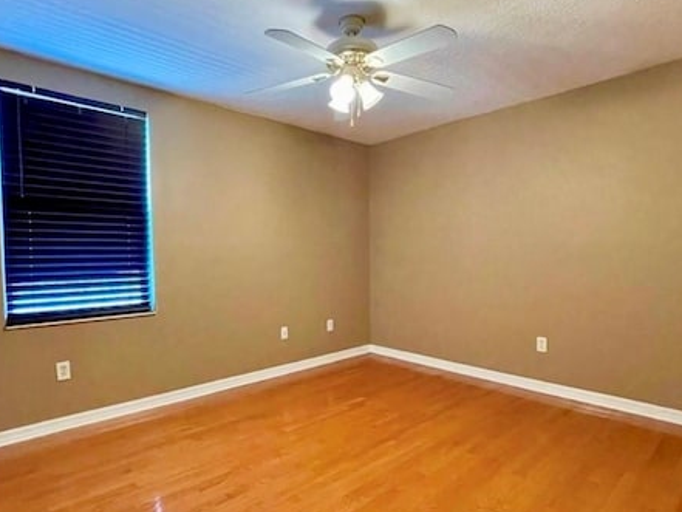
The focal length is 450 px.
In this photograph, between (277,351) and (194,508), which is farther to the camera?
(277,351)

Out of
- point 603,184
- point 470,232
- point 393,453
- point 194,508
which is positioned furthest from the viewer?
point 470,232

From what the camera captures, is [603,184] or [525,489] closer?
[525,489]

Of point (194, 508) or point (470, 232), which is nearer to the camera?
point (194, 508)

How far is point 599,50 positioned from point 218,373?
137 inches

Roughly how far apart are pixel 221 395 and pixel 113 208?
164cm

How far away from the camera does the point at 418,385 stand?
377 cm

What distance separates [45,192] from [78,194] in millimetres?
191

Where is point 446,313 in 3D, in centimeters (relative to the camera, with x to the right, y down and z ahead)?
(99, 55, 426)

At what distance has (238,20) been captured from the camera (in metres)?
2.34

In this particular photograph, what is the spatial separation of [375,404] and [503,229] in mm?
1821

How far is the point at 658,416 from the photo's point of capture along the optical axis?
9.93 ft

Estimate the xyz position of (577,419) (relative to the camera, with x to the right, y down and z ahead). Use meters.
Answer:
(1.59, 1.11, 3.02)

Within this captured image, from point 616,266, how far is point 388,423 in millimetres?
1952

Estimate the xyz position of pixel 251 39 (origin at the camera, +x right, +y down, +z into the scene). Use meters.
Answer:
(-0.50, -1.20, 2.54)

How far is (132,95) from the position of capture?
10.4ft

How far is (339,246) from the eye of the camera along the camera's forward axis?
183 inches

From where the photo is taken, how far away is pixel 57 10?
221cm

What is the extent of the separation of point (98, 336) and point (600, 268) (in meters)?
3.59

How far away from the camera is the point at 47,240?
9.22 ft

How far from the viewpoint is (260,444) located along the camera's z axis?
2.63 m

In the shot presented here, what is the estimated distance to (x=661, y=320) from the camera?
305cm

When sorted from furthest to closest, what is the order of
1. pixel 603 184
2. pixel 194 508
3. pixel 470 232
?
1. pixel 470 232
2. pixel 603 184
3. pixel 194 508
